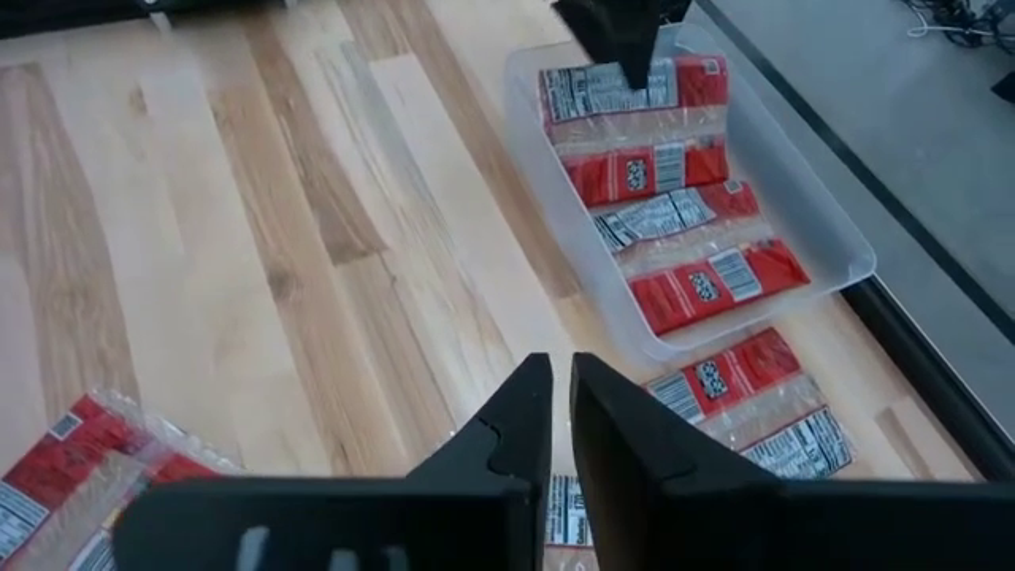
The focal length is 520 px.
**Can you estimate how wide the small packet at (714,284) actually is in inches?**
1.6 inches.

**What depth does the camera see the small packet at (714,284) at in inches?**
14.3 inches.

